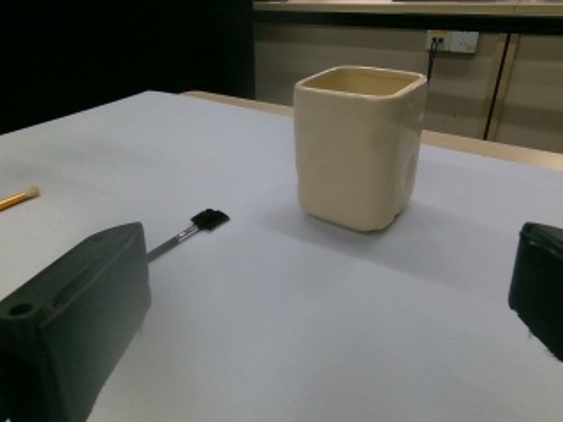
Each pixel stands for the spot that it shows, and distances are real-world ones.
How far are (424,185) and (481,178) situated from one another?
0.06 metres

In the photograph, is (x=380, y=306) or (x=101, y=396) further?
(x=380, y=306)

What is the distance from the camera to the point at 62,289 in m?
0.07

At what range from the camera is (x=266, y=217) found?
332mm

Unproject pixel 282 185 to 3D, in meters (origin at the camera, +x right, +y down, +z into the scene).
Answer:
(0.001, -0.025, 0.380)

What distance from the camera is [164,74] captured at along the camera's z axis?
122.4 centimetres

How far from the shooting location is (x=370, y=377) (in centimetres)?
19.6

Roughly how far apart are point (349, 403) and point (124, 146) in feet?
1.38

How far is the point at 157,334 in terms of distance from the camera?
23.0 centimetres

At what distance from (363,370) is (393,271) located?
83 millimetres

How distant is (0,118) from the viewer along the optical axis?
0.90 metres

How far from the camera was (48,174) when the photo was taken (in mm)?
428

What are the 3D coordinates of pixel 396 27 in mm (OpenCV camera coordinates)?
(330, -526, 1075)

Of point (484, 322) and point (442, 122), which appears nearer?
point (484, 322)

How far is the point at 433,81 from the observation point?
56.35 inches

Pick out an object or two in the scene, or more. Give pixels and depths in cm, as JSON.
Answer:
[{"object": "cup", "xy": [358, 146], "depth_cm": 26.0}, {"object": "black brush", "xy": [190, 231], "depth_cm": 31.9}]

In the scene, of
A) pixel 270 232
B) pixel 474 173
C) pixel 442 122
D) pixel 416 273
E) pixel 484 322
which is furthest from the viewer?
pixel 442 122

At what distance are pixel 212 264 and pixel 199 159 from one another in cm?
19.6
